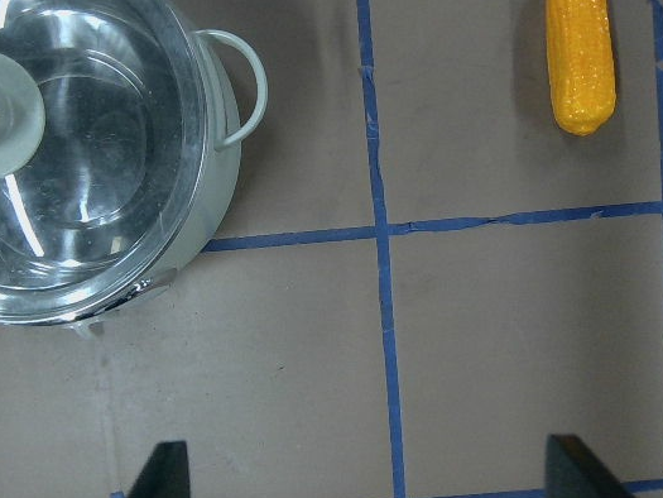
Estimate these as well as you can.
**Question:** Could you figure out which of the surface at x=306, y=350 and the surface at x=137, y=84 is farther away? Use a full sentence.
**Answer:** Between the surface at x=306, y=350 and the surface at x=137, y=84, the more distant from the lens is the surface at x=306, y=350.

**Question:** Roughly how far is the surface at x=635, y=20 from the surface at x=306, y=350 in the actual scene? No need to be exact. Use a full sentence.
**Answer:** Going straight from the surface at x=635, y=20 to the surface at x=306, y=350 covers 0.38 metres.

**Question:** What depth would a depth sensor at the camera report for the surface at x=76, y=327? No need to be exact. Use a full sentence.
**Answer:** The surface at x=76, y=327 sits 0.49 metres from the camera.

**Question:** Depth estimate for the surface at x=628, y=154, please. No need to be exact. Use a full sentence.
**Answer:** From the lens, the surface at x=628, y=154 is about 0.48 metres away.

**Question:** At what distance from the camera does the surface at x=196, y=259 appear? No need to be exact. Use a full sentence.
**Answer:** From the viewpoint of this photo, the surface at x=196, y=259 is 0.48 metres away.

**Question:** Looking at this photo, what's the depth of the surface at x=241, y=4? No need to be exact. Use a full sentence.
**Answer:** The estimated depth of the surface at x=241, y=4 from the camera is 0.46 metres.

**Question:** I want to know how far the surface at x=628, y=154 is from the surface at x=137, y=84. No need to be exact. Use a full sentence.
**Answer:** In the real scene, the surface at x=628, y=154 and the surface at x=137, y=84 are separated by 0.39 metres, point to point.

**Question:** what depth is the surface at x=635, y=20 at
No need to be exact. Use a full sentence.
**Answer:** The distance from the camera to the surface at x=635, y=20 is 0.47 metres.

